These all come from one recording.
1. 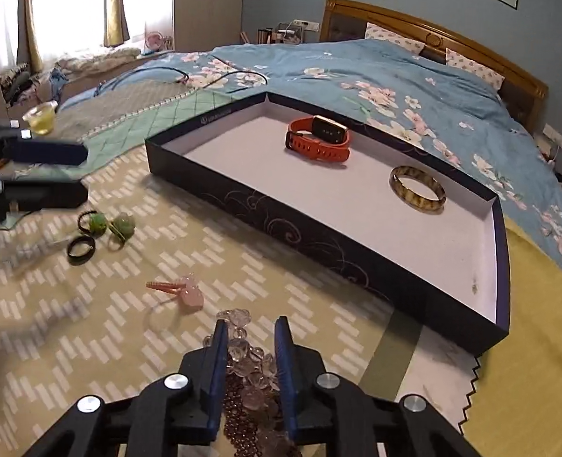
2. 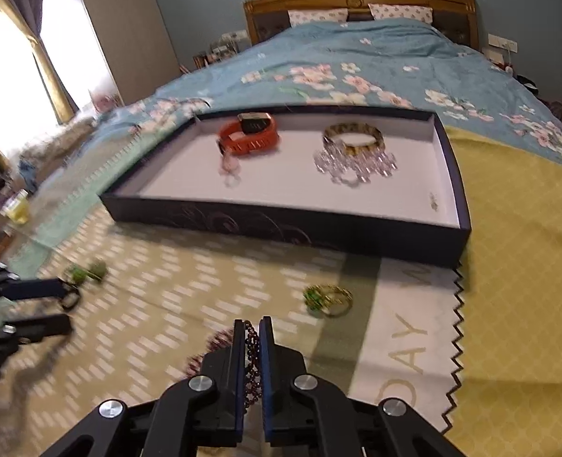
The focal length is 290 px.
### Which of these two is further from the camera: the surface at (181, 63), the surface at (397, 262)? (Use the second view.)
surface at (181, 63)

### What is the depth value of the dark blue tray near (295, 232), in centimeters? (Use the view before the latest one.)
17.8

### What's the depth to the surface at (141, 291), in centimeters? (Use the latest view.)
17.6

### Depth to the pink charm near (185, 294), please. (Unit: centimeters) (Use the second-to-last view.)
15.1

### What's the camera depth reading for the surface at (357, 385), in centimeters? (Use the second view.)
11.4

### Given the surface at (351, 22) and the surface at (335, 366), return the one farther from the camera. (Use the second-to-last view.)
surface at (351, 22)

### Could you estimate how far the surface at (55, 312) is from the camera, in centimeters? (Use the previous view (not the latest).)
12.5

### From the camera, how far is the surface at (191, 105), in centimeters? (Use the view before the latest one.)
35.6

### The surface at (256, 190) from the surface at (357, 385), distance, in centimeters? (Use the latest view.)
17.1

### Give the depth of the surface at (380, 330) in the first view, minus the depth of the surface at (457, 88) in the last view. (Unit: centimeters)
-56.2

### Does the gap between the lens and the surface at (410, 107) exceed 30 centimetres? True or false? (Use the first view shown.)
true

